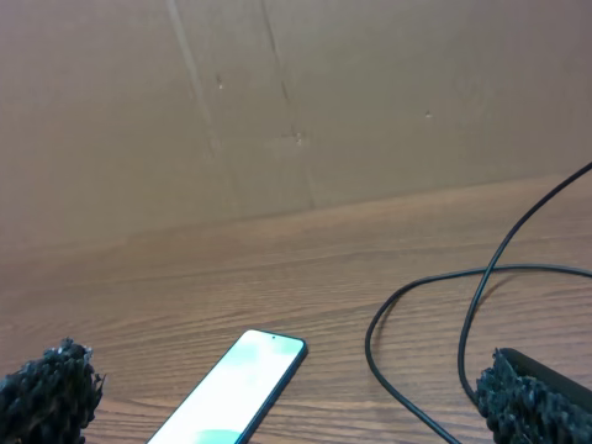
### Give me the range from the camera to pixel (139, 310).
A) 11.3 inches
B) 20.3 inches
B) 20.3 inches

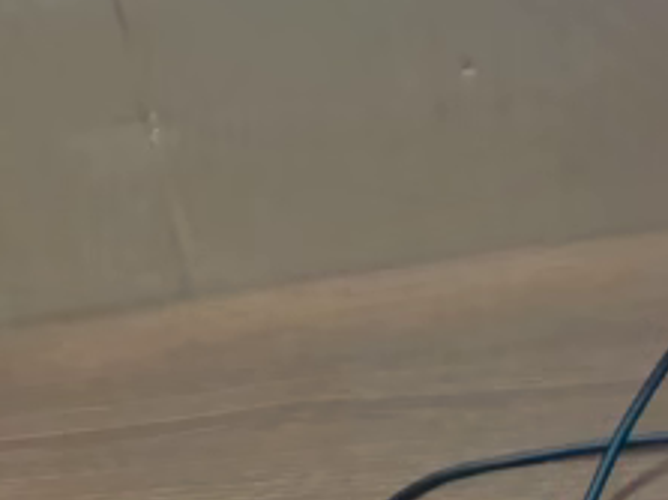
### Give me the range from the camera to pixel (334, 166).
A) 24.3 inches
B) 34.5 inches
A) 24.3 inches

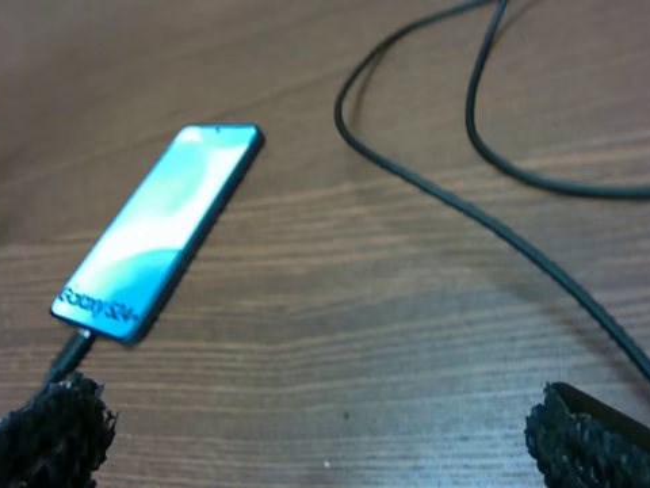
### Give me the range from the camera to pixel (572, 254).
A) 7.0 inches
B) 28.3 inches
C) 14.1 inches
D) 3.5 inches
A) 7.0 inches

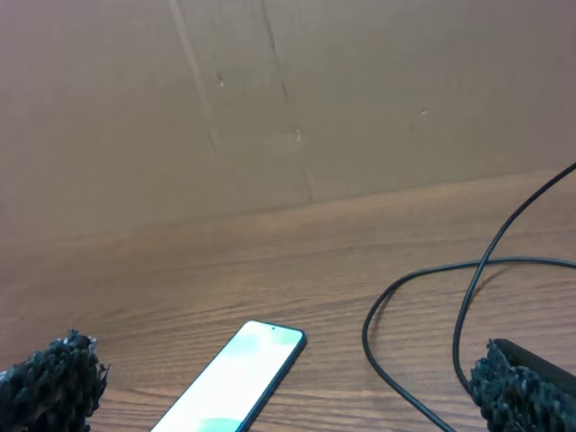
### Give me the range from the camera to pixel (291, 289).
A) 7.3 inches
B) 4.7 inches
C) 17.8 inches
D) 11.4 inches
C) 17.8 inches

